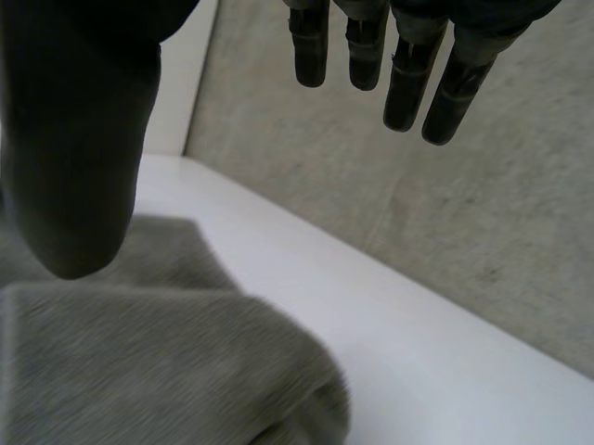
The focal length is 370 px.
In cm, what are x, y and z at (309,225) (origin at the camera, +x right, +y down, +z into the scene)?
(3.3, 1.3, 76.5)

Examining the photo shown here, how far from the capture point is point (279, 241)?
631 millimetres

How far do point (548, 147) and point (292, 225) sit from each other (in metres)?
0.442

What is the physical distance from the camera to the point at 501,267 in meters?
0.573

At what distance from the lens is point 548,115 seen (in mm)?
522

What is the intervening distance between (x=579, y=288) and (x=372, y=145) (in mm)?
391

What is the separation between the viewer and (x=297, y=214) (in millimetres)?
793

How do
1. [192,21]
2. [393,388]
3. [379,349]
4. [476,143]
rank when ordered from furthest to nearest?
[192,21] > [476,143] > [379,349] > [393,388]

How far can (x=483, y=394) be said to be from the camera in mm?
404

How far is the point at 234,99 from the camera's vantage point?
34.59 inches

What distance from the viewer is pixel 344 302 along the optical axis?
0.500 m

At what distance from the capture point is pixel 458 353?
1.531ft

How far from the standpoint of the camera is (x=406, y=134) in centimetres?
64.6

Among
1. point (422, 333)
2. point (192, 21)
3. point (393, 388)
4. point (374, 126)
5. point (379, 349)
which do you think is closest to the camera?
point (393, 388)

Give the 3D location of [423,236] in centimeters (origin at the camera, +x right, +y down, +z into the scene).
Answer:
(22.8, 3.1, 64.0)

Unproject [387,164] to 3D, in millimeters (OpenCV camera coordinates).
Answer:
(171, -101, 670)

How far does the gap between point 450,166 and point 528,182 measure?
11.5 cm

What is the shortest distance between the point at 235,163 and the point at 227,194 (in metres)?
0.127

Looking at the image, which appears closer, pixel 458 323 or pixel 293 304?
pixel 293 304

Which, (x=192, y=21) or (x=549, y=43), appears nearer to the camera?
(x=549, y=43)

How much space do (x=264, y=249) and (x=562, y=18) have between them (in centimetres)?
53.9

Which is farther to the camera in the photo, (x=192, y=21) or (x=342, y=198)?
(x=192, y=21)

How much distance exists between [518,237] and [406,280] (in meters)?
0.188
